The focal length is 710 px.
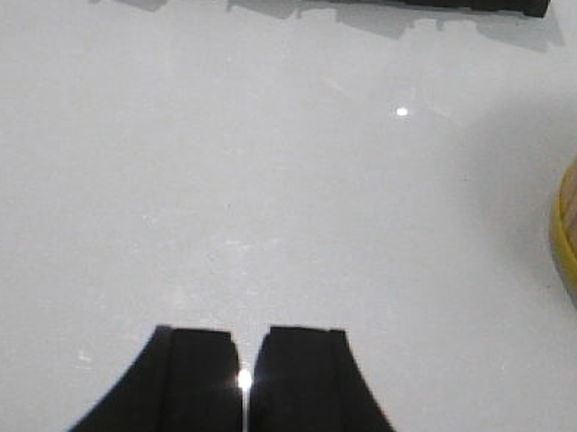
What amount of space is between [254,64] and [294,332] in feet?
1.57

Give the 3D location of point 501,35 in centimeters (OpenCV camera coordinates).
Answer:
(18.0, -15.3, 62.3)

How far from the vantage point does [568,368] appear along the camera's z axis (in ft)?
1.28

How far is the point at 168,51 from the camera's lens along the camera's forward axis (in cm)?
57.7

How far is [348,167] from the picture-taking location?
1.617ft

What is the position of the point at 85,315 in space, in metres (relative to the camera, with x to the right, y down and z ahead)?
(-0.112, 0.055, 0.390)

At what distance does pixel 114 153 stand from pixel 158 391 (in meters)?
0.41

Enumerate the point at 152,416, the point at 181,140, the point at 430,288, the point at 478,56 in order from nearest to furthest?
the point at 152,416 → the point at 430,288 → the point at 181,140 → the point at 478,56

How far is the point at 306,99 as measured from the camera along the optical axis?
543 mm

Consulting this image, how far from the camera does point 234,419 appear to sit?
0.09 m

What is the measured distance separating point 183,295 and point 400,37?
326 millimetres

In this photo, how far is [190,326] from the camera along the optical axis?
39.2 centimetres

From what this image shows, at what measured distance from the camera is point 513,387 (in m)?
0.38

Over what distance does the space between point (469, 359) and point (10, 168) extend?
31.1 centimetres

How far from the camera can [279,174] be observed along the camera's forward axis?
0.48 meters

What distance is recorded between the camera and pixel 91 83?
1.774 feet

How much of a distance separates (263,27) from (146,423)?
0.56 m

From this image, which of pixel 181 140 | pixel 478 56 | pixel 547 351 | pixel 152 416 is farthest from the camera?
pixel 478 56

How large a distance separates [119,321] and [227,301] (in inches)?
2.41

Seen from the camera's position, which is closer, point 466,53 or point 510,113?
point 510,113

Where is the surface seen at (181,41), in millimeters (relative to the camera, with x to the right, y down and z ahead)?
(-88, -144, 589)

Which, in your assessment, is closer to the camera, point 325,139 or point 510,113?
point 325,139

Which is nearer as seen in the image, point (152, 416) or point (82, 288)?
point (152, 416)
